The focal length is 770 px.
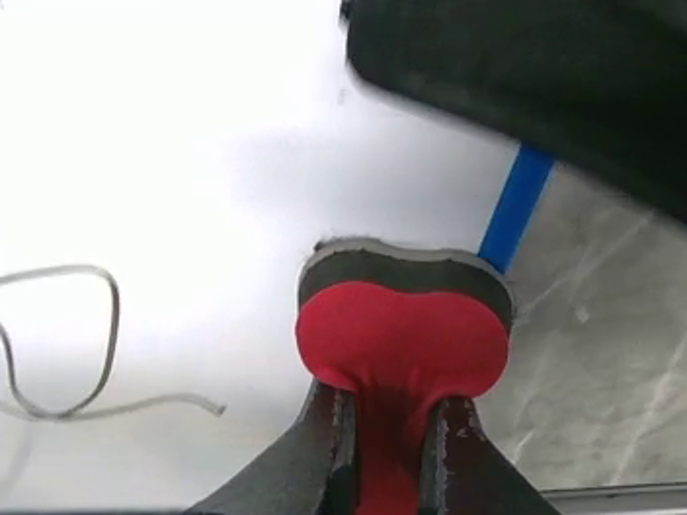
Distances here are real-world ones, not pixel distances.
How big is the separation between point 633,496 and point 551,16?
0.260 metres

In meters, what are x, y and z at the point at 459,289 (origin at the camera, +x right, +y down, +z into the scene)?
(0.019, 0.005, 0.122)

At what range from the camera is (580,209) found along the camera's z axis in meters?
0.276

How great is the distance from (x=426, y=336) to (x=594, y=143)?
1.62 inches

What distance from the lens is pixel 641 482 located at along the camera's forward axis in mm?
298

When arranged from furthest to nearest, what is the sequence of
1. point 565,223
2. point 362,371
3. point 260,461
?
point 565,223, point 362,371, point 260,461

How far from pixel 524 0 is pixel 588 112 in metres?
0.017

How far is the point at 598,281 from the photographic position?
281mm

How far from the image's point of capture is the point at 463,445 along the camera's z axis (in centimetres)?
10.4

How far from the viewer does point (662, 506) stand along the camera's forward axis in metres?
0.297

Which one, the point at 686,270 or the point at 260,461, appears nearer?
the point at 260,461

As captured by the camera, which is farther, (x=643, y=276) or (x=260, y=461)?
(x=643, y=276)

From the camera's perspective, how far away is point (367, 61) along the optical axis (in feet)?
0.363

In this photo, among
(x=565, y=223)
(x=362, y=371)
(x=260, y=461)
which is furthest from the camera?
(x=565, y=223)

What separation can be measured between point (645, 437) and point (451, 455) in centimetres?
22.7

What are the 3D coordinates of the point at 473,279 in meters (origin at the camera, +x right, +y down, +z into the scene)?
(0.022, 0.004, 0.126)

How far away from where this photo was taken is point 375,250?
5.18 inches

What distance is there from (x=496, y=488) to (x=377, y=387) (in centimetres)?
3.8

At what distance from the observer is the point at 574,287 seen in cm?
28.2

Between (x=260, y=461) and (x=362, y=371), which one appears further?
(x=362, y=371)

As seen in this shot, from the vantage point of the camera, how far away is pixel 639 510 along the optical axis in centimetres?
29.7

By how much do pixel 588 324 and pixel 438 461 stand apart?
0.203m

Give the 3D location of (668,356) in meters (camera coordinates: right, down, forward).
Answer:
(0.129, 0.039, 0.288)
